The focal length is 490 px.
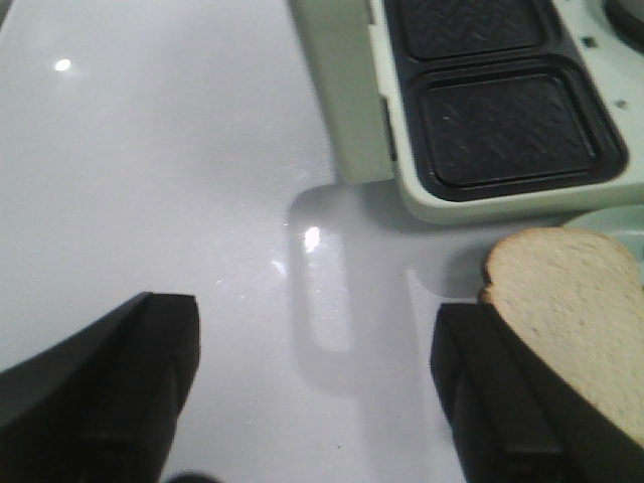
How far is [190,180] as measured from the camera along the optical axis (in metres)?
0.430

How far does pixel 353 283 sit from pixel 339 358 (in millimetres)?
56

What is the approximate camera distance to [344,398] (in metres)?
0.321

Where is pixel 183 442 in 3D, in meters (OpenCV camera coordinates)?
(-0.089, 0.143, 0.318)

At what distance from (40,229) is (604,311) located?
0.426m

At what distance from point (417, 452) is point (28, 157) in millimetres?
418

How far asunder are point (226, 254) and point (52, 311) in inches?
5.37

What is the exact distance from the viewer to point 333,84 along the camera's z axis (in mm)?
220

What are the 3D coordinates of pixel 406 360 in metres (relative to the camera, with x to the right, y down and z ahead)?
(0.055, 0.094, 0.330)

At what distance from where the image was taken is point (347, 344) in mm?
340

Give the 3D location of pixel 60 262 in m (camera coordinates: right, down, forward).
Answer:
(-0.210, 0.034, 0.399)

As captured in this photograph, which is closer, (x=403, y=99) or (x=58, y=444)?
(x=58, y=444)

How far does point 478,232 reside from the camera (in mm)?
374

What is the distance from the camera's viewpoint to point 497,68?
379mm

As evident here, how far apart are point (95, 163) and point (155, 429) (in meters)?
0.419

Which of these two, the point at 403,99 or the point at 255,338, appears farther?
the point at 403,99

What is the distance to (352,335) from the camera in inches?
13.49

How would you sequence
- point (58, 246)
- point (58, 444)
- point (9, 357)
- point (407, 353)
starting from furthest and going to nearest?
point (58, 246)
point (9, 357)
point (407, 353)
point (58, 444)

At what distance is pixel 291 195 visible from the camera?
41.1 cm

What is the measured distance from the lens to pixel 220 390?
1.090ft

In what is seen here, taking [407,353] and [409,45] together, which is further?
[409,45]

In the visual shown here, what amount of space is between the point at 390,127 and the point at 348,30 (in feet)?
0.554

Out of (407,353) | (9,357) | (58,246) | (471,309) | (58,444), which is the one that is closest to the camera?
(58,444)
